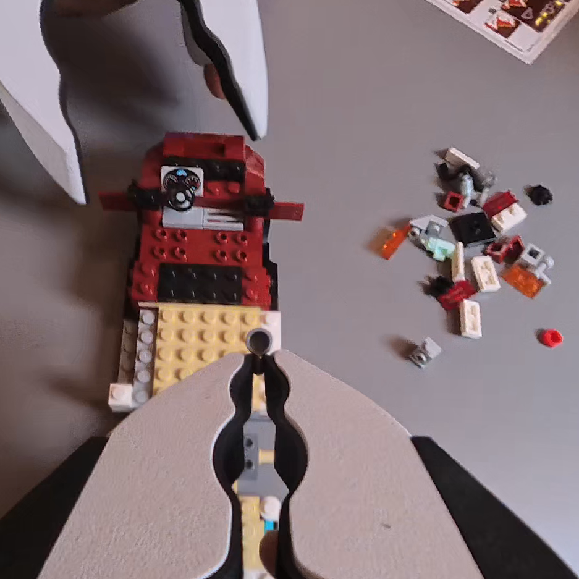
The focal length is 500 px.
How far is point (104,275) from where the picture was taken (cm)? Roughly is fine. 22
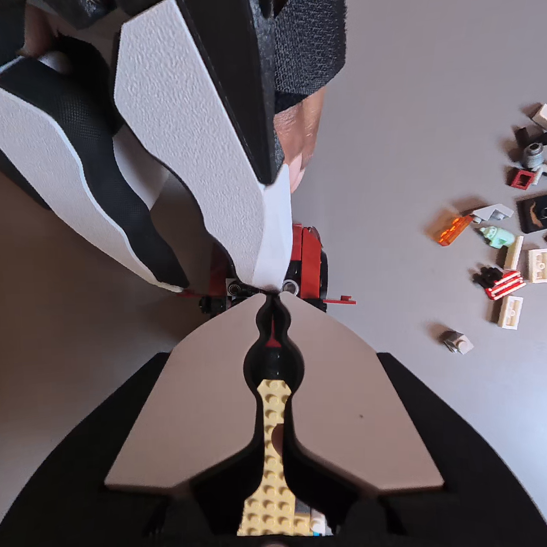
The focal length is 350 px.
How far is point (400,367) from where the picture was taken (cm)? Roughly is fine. 9
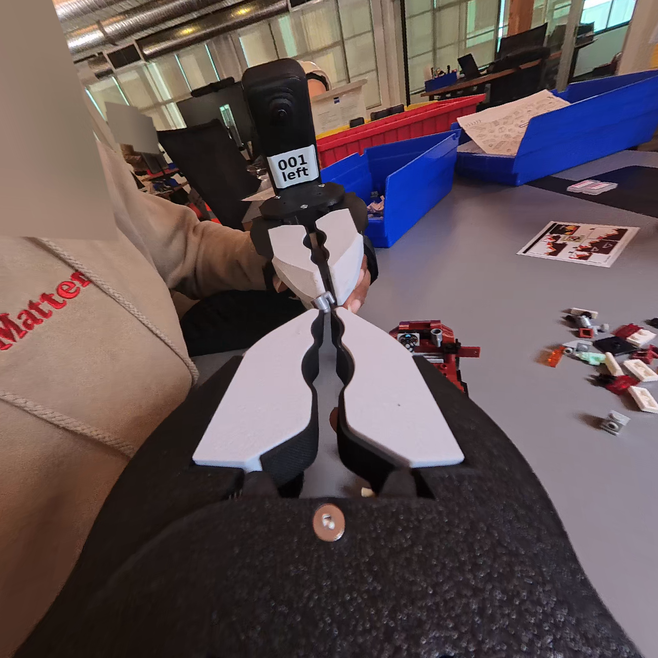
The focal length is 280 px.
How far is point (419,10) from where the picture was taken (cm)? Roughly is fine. 498
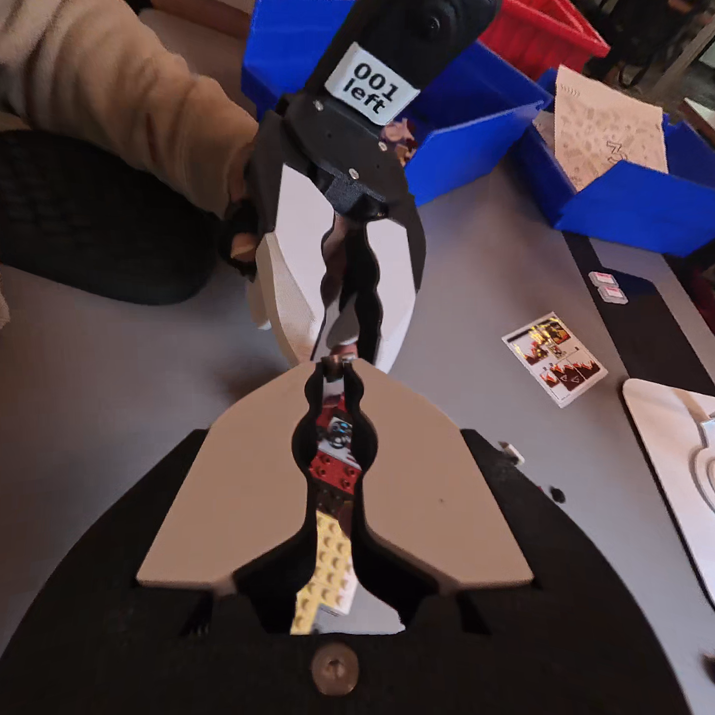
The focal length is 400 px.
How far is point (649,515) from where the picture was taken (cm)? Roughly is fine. 33
